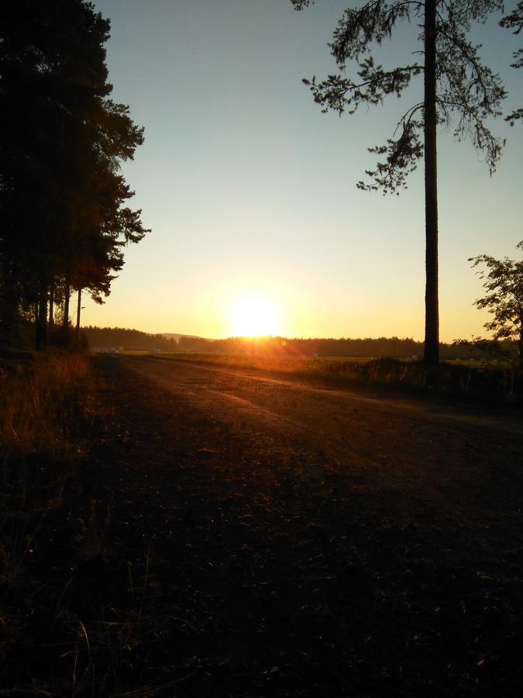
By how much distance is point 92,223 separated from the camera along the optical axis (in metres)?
13.7

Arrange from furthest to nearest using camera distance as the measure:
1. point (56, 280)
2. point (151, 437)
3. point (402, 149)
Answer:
point (56, 280) > point (402, 149) > point (151, 437)

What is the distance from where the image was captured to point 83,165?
1281 centimetres

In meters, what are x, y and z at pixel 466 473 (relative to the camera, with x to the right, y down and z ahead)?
(1.74, 1.05, 3.69)

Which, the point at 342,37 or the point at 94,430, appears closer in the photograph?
the point at 94,430

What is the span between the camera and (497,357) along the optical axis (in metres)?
12.5

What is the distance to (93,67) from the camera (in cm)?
1644

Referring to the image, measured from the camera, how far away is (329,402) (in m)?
7.65

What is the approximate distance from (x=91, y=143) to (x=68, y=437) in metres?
11.6

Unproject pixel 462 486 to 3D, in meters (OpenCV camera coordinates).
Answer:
(1.55, 1.07, 3.38)

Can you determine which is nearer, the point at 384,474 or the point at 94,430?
the point at 384,474

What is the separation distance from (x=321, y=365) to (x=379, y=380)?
458cm

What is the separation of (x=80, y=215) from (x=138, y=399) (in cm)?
782

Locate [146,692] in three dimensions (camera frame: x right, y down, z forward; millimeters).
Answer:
(-372, 1113, 1417)

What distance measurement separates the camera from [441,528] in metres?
2.65

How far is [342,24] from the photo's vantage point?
531 inches

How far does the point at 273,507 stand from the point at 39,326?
2608 centimetres

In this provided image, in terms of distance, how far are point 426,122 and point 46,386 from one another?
13075 mm

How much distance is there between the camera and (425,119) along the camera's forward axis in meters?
13.5

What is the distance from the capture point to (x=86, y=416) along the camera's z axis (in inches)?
224

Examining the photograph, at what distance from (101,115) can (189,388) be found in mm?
10111

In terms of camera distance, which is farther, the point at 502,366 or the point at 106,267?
the point at 106,267

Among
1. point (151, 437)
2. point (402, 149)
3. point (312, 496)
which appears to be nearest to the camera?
point (312, 496)
